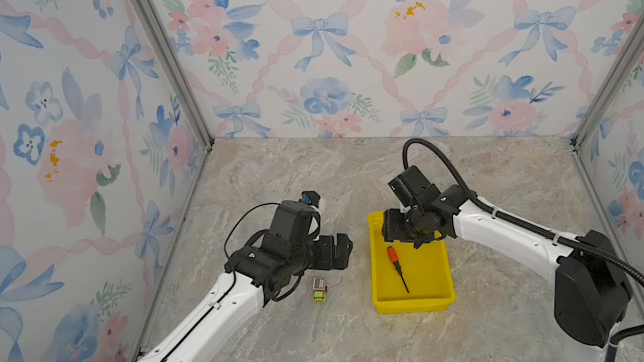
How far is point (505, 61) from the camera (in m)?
1.047
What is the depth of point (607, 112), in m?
1.122
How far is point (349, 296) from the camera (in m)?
0.912
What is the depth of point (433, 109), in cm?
117.8
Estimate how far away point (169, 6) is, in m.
0.924
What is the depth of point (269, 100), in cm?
114.4
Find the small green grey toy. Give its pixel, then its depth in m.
(320, 286), 0.889 m
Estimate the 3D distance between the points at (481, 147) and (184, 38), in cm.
88.5
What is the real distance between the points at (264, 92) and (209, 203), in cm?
35.2
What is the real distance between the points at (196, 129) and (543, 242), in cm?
104.2
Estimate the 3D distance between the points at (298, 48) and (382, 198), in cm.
45.8
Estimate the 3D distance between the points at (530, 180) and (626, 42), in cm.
42.1
